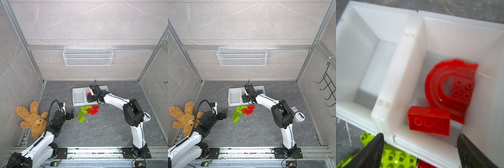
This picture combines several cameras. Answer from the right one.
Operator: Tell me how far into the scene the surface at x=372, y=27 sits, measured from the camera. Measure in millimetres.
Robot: The surface at x=372, y=27 sits about 193mm away.
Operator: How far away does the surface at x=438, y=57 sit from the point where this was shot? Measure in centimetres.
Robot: Approximately 18.9cm.
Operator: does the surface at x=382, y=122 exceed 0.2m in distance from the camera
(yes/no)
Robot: No
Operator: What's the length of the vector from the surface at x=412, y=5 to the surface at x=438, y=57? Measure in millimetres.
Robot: It comes to 147mm.
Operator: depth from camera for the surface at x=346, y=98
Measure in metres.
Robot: 0.191m from the camera.
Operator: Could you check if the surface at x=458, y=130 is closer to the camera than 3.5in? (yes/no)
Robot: No
